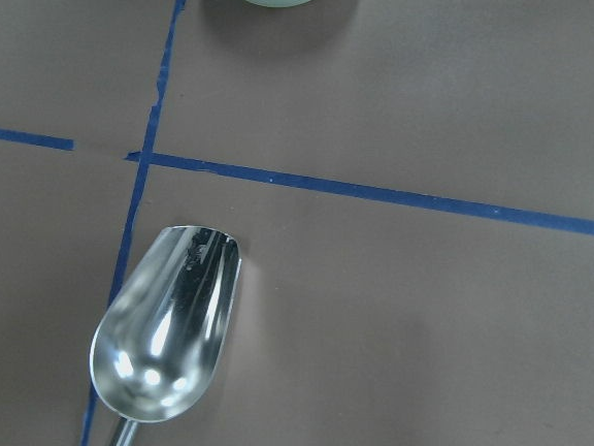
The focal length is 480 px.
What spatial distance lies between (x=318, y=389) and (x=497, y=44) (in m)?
0.292

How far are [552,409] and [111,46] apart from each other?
0.457 m

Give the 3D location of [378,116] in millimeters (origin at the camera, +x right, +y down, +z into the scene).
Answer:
(64, -83, 372)

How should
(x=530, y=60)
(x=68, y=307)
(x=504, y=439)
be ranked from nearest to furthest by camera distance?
(x=504, y=439)
(x=530, y=60)
(x=68, y=307)

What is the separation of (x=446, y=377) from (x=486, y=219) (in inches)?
4.62

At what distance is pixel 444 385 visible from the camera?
13.41 inches

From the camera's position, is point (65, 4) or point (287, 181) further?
point (65, 4)

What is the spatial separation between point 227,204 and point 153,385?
14.9cm

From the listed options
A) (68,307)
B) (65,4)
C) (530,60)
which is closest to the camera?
(530,60)

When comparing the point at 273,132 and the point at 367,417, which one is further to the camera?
the point at 273,132

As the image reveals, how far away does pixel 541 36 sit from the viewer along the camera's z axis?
0.354 meters

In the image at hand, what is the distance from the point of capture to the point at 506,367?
33.4cm

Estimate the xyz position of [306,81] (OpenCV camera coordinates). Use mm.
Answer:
(8, -115, 388)

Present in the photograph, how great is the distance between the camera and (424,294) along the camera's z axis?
351 millimetres

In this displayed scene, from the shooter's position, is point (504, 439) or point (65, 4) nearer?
point (504, 439)

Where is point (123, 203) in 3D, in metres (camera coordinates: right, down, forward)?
(-0.150, -0.016, 0.410)

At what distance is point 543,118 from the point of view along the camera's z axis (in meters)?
0.347

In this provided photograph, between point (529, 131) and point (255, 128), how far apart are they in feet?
0.683

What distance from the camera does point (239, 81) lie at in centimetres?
40.0

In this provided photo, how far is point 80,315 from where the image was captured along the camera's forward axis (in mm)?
407

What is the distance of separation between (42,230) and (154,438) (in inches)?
8.08

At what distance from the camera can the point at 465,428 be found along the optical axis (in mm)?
335

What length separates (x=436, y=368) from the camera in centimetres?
34.3
